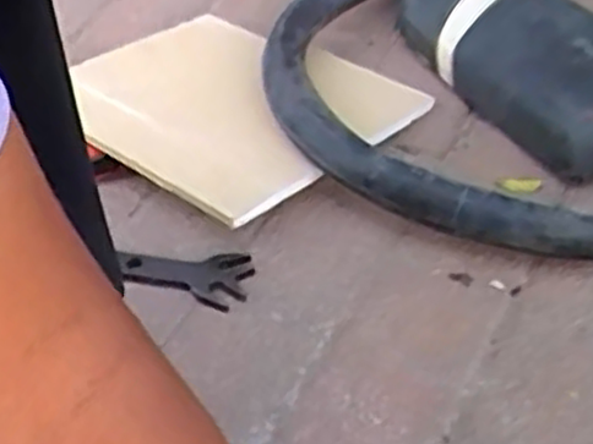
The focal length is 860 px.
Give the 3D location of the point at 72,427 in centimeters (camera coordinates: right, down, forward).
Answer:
(-5.0, 4.6, 19.0)

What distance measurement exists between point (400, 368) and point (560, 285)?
13.3cm

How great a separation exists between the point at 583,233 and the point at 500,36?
0.26 m

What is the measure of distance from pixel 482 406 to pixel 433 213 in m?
0.14

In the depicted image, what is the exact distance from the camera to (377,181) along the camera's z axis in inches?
24.21

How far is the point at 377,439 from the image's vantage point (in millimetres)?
505

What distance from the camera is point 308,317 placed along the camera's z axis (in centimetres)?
59.0

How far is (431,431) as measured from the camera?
510 mm

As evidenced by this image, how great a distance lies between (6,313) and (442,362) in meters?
0.40

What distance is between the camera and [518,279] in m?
0.60

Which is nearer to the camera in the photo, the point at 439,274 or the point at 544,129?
the point at 439,274

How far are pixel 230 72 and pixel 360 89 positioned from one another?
12.8cm

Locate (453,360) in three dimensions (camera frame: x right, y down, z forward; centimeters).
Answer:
(10.2, 8.9, 54.8)

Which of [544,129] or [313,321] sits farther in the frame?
[544,129]

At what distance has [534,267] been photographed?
0.60m

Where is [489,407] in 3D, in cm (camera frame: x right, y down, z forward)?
(11.8, 11.4, 51.6)

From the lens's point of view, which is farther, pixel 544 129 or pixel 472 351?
pixel 544 129

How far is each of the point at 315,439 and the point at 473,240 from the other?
0.19 meters

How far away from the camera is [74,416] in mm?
190

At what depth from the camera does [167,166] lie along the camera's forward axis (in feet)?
2.16

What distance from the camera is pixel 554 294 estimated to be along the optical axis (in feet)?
1.91
